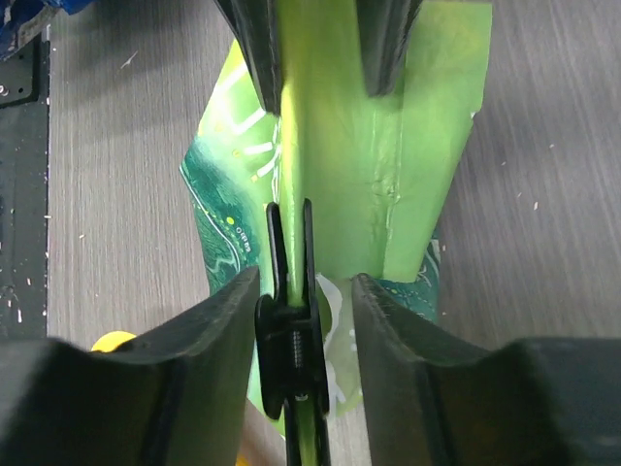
Do you think the surface at (x=123, y=328) or the surface at (x=102, y=364) is closer to the camera? surface at (x=102, y=364)
The surface at (x=302, y=44) is less than 4 inches from camera, true? Answer yes or no. No.
Please give distance of the surface at (x=348, y=304) from the surface at (x=123, y=328). I need it in inches. 10.7
Range to the surface at (x=399, y=175)? I need it in inches. 6.4
Camera-to-surface at (x=208, y=434) range? I need it in inches. 3.2
Quick one: depth of the surface at (x=212, y=340)? I need it in inches. 3.3
How far is the surface at (x=102, y=364) to the surface at (x=302, y=44)? I need it in inches. 5.2
Tell me how far into the scene the surface at (x=348, y=304) sits, measured from the camera. I need it in inches. 6.3
